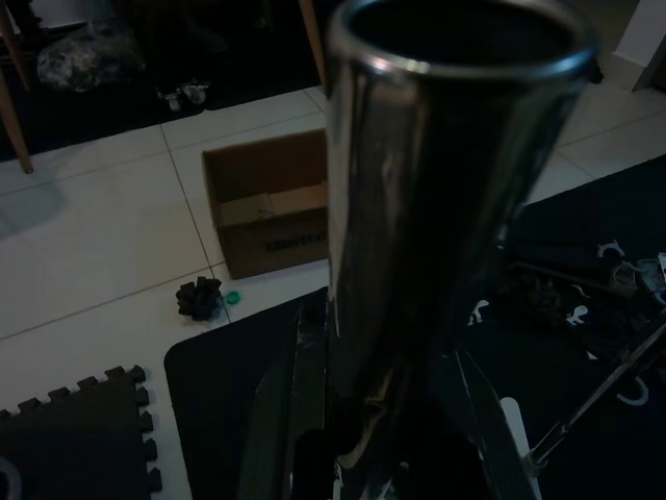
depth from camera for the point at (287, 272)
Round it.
102 centimetres.
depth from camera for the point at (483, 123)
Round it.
4 centimetres.
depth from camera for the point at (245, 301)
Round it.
97 centimetres.
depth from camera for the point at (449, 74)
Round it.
4 centimetres.
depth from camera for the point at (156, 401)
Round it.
81 centimetres.
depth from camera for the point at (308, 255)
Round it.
102 centimetres.
